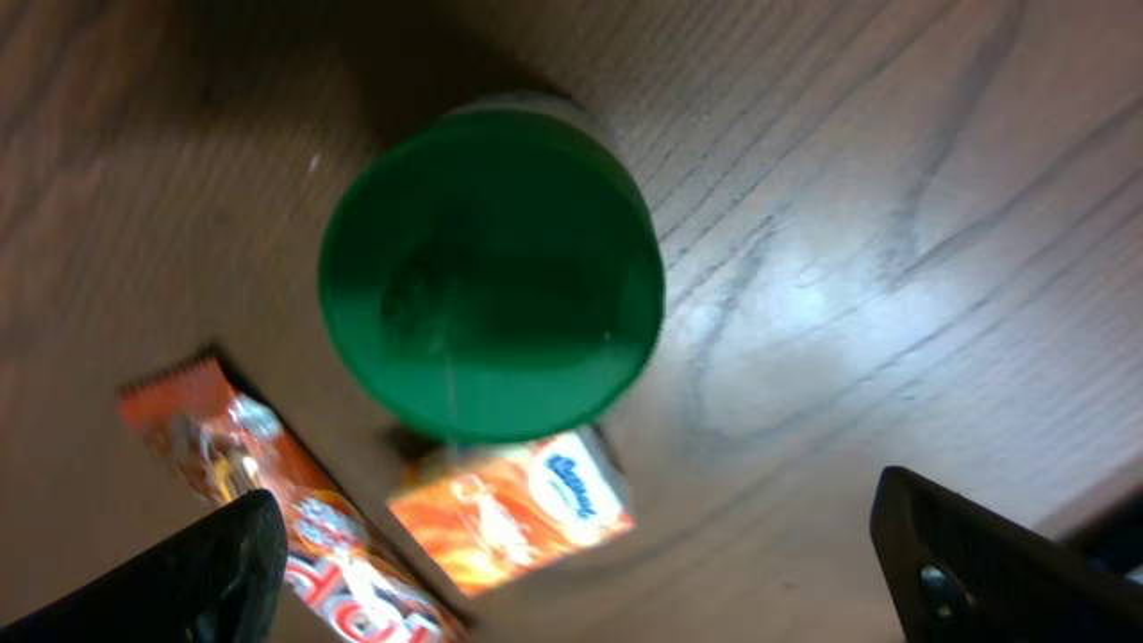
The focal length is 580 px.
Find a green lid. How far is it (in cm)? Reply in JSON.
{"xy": [490, 275], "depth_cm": 10.8}
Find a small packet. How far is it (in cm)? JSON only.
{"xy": [211, 431], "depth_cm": 20.9}
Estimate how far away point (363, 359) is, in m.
0.12
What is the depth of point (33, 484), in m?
0.24
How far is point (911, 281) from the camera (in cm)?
19.6
